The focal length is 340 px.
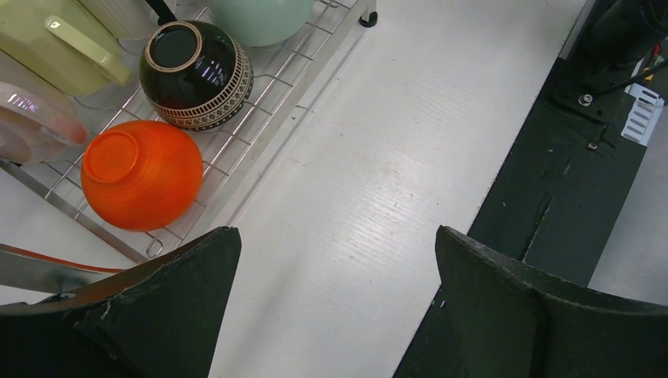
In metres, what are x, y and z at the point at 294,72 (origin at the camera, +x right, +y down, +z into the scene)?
(-0.046, -0.127, 0.359)

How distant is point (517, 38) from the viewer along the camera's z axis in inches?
16.46

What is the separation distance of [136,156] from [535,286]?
0.303m

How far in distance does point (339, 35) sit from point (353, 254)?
0.761 feet

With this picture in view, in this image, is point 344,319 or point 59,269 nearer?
point 59,269

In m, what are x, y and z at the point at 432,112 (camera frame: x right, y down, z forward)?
(0.109, -0.094, 0.398)

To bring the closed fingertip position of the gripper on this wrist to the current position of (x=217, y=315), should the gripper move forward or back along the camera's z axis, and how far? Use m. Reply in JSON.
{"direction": "back", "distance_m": 0.023}

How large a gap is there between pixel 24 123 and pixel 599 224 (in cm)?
56.6

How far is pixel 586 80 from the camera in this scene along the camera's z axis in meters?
0.389

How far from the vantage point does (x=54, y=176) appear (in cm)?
37.6

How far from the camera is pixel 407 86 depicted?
0.408m

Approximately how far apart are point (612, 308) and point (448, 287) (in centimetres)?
7.1

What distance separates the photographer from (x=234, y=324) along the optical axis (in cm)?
34.9

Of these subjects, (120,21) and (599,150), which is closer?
(120,21)

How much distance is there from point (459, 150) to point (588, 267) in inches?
6.97

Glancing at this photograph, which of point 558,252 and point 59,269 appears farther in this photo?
point 558,252

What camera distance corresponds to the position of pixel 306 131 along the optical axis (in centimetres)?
39.9

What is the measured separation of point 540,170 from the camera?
375 mm

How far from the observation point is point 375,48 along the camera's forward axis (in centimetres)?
42.2

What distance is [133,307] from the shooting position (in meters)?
0.075

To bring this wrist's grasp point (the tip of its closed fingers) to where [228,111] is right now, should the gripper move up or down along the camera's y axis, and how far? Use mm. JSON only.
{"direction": "up", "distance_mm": 100}

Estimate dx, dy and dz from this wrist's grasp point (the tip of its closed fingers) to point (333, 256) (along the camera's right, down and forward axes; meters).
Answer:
(-0.003, 0.048, 0.213)

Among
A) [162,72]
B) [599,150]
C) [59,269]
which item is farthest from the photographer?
[599,150]

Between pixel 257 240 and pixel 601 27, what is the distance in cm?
44.6

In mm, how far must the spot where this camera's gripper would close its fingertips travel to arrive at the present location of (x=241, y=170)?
203

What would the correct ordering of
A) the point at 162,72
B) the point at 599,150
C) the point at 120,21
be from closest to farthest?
the point at 162,72, the point at 120,21, the point at 599,150

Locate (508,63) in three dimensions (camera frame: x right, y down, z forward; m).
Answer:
(0.206, -0.157, 0.410)
